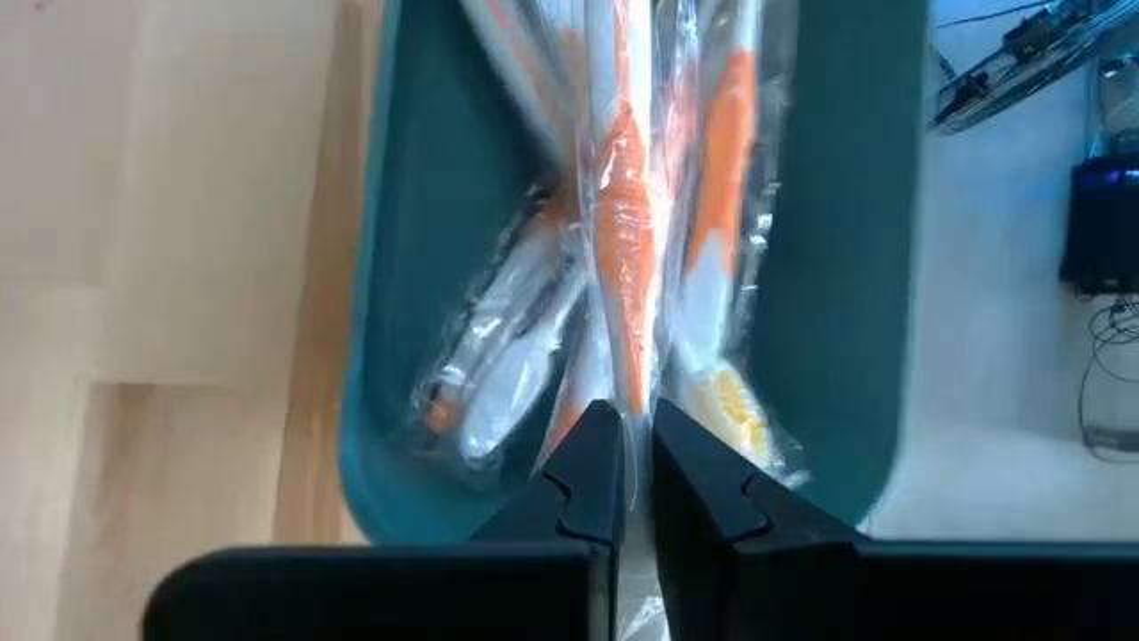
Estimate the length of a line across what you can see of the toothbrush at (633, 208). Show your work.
Real size: about 1.4 cm
Edge pixels: (596, 209), (658, 208)
Size in pixels = sqrt((658 - 596)^2 + (209 - 208)^2) = 62 px
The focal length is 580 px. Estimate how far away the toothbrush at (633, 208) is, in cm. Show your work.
Depth = focal length * real size / size in pixels = 580 * 1.4 / 62 = 13.1 cm
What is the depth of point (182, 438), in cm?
14.4
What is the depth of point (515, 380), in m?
0.135
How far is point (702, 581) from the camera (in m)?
0.065
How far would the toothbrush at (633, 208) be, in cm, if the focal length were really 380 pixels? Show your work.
Depth = focal length * real size / size in pixels = 380 * 1.4 / 62 = 8.6 cm
